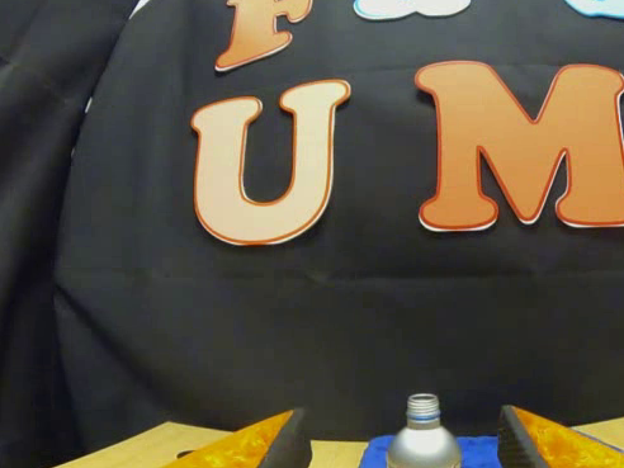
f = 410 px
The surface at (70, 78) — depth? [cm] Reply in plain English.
The depth of the surface at (70, 78) is 82.7 centimetres.
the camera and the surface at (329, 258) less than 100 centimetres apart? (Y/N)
Y
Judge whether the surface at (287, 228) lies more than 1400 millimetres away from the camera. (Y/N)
N
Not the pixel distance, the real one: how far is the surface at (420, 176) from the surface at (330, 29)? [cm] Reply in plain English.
The straight-line distance between the surface at (420, 176) and the surface at (330, 29) is 39.1 centimetres.
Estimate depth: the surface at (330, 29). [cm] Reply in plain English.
Looking through the camera, the surface at (330, 29) is about 69.0 centimetres away.
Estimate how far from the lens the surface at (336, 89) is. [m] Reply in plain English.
The range from the camera to the surface at (336, 89) is 0.647 metres.
